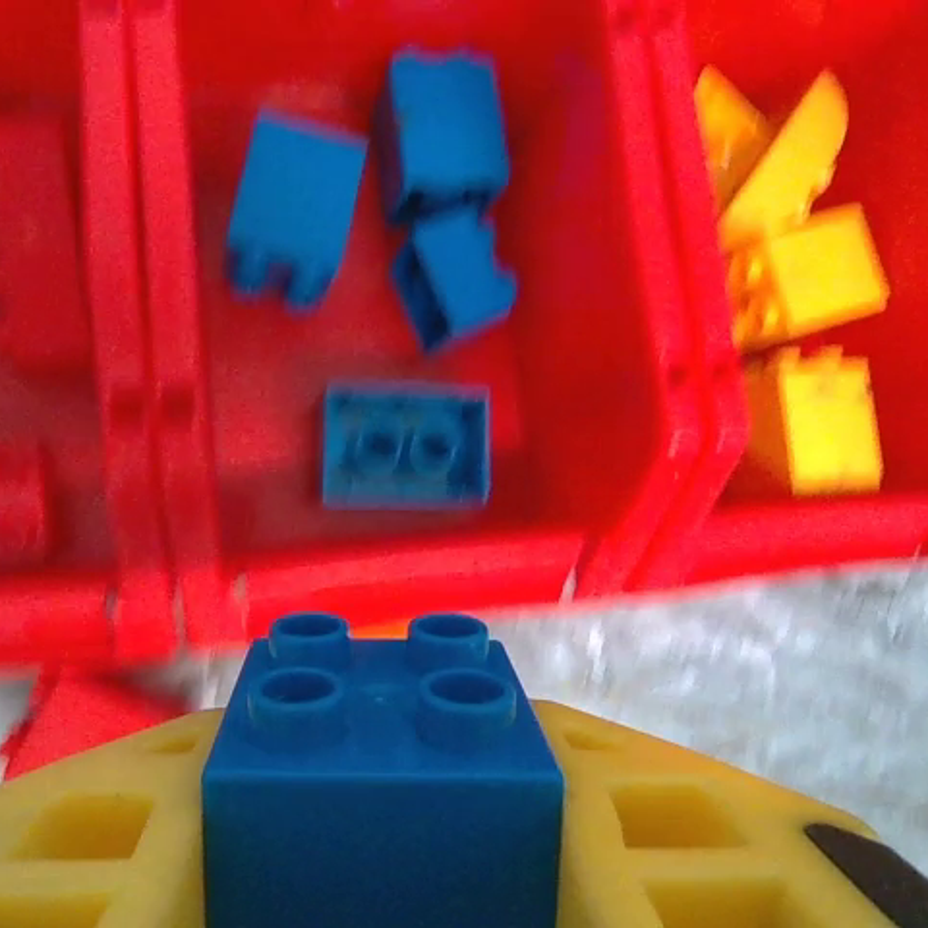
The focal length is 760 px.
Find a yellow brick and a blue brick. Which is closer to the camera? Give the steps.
Yellow brick: at (811, 279), depth: about 23.6 cm
Blue brick: at (385, 783), depth: about 6.1 cm
Depths: 6.1 < 23.6
Answer: blue brick
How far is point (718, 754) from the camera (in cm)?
25.1
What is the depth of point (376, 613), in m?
0.19
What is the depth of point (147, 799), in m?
0.07
